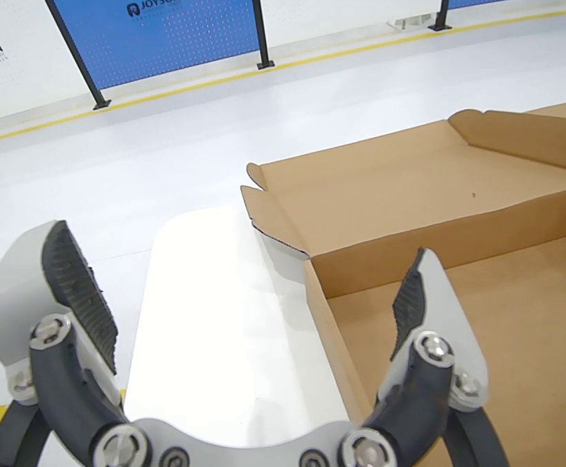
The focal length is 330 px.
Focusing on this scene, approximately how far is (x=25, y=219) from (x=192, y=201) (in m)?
0.940

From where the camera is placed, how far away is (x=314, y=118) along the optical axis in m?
2.007

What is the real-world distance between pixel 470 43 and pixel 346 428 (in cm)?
308.8

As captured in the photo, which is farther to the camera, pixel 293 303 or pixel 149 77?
pixel 149 77

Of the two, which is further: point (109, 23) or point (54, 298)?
point (109, 23)

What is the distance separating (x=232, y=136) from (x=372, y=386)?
6.111 feet

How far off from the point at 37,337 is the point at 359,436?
0.257ft

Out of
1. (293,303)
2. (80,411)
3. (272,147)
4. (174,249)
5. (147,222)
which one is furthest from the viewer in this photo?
(272,147)

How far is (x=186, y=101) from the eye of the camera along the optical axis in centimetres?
239.7

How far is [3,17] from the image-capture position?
208.0cm

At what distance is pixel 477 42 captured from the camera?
97.22 inches

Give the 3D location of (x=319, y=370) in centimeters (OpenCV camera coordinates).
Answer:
(3.2, 11.8, 29.0)

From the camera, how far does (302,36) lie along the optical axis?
2670 millimetres

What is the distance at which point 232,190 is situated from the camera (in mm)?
1612

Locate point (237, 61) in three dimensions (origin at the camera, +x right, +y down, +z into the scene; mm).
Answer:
(-379, -1450, 2740)

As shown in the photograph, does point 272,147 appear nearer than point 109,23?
Yes

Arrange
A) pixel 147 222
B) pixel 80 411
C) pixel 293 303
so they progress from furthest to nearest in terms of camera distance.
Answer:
pixel 147 222 > pixel 293 303 > pixel 80 411

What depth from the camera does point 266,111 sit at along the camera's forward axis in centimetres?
212.9

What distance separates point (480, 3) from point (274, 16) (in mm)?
1660

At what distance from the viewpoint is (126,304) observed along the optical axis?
1.199m

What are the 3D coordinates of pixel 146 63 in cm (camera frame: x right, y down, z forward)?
(-111.3, -140.3, 257.6)

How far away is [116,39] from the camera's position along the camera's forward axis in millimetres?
2406

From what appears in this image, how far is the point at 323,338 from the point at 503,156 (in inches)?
13.38
